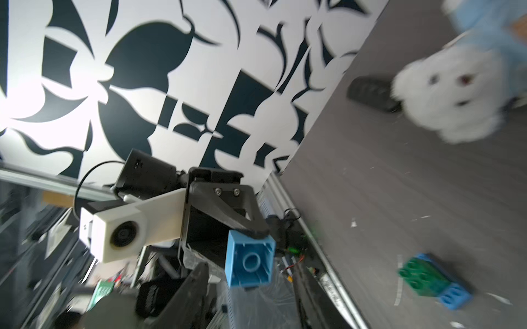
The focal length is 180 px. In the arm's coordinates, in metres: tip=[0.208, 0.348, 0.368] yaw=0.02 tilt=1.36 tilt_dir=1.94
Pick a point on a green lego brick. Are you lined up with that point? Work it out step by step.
Green lego brick: at (423, 278)
Spot straight below the gripper: (489, 311)
Error right in the image ~ -0.026 m
Error up in the image ~ 0.032 m
Image right, in the arm's axes = (cos(yaw), sin(yaw)) = (cos(0.02), sin(0.02)) = (1.000, 0.020)
Image up, in the arm's axes = (-sin(yaw), cos(yaw)) = (-0.020, 1.000)
Move = error right * image right + error up * image up = -0.026 * (1.000, 0.020) + 0.032 * (-0.020, 1.000) = (-0.027, 0.031) m
Goal = tip + move = (0.208, 0.348) + (-0.027, 0.031) = (0.181, 0.379) m
Distance to move = sqrt((-0.027)**2 + 0.031**2) = 0.041 m
Lined up (within 0.02 m)? 0.041 >= 0.02, so no
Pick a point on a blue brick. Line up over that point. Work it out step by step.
Blue brick: at (454, 296)
Spot straight below the gripper: (489, 311)
Error right in the image ~ -0.020 m
Error up in the image ~ 0.015 m
Image right, in the arm's axes = (cos(yaw), sin(yaw)) = (cos(0.02), sin(0.02)) = (1.000, 0.020)
Image up, in the arm's axes = (-sin(yaw), cos(yaw)) = (-0.020, 1.000)
Move = error right * image right + error up * image up = -0.020 * (1.000, 0.020) + 0.015 * (-0.020, 1.000) = (-0.020, 0.015) m
Goal = tip + move = (0.208, 0.348) + (-0.020, 0.015) = (0.188, 0.363) m
Distance to move = sqrt((-0.020)**2 + 0.015**2) = 0.025 m
Lined up before moving (within 0.02 m)? 0.025 >= 0.02, so no
